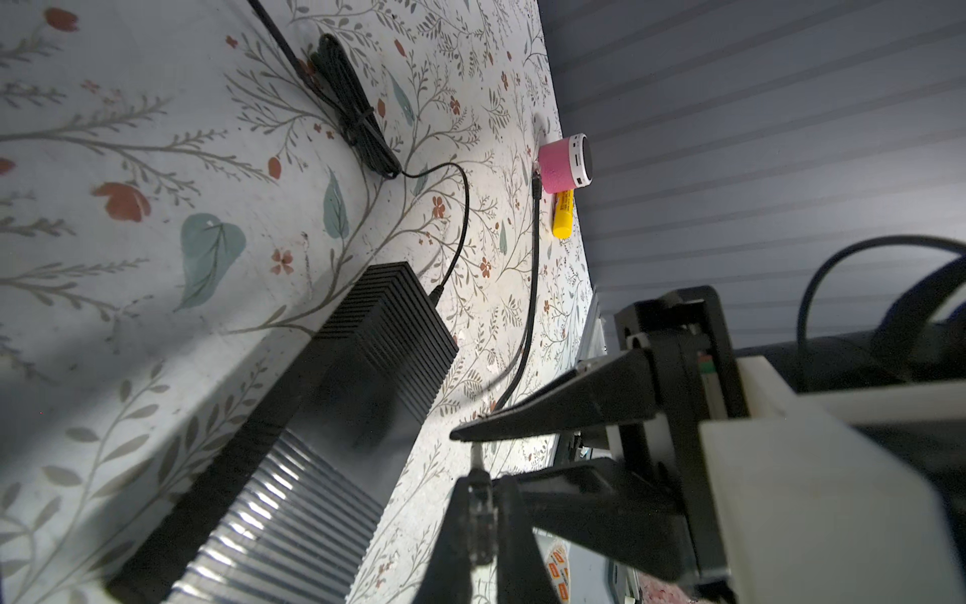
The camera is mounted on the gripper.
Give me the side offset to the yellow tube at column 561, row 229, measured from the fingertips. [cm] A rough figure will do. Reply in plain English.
Taken left-right from the claw, the yellow tube at column 561, row 229 is located 12cm right.
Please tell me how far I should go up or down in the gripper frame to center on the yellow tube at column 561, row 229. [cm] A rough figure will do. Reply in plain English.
The TCP, moving up or down in gripper coordinates to center on the yellow tube at column 561, row 229, needs to go 4cm down.
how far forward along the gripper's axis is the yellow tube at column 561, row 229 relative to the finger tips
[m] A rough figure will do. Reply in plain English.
In the gripper's forward direction, the gap from the tips to the yellow tube at column 561, row 229 measures 0.40m.
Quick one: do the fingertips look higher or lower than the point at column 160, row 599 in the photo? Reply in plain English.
The fingertips are higher in the photo.
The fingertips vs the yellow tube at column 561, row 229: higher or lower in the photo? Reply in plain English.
In the photo, the fingertips appear lower than the yellow tube at column 561, row 229.
